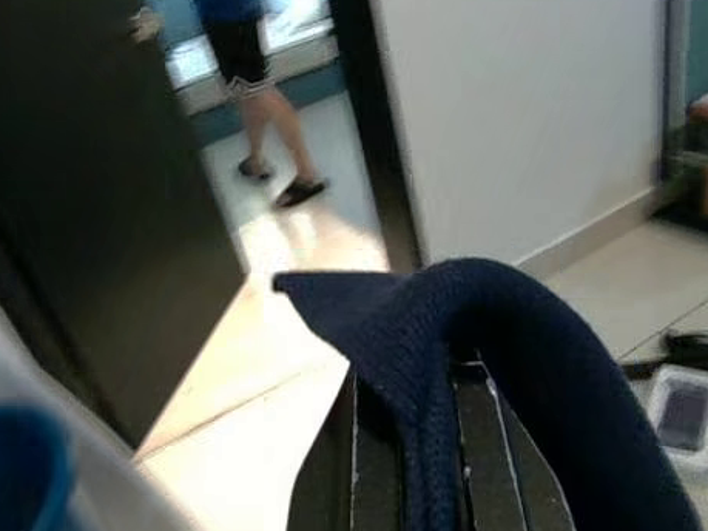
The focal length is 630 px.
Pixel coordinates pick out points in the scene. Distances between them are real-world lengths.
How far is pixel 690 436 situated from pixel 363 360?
1238 millimetres

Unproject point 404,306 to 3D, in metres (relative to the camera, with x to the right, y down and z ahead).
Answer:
(0.007, 0.006, 0.086)

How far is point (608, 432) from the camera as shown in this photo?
3.94 inches

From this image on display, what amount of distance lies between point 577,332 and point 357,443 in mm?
45

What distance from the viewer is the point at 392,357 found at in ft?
0.26

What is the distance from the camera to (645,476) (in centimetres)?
10.0

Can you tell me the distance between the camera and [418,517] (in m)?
0.07

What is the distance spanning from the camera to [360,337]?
3.26 inches

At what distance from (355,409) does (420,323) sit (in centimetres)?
1.5

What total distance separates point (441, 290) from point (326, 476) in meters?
0.03

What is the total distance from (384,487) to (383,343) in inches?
0.72

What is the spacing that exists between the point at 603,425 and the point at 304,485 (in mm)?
54

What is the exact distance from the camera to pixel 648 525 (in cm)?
10.0

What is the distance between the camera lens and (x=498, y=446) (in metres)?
0.07

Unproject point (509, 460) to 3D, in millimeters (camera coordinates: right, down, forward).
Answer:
(18, 22, 71)

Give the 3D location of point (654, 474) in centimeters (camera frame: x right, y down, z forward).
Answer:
(4.9, 3.4, 10.0)

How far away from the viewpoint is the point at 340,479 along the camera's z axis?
2.81 inches

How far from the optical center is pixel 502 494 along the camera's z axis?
0.224ft
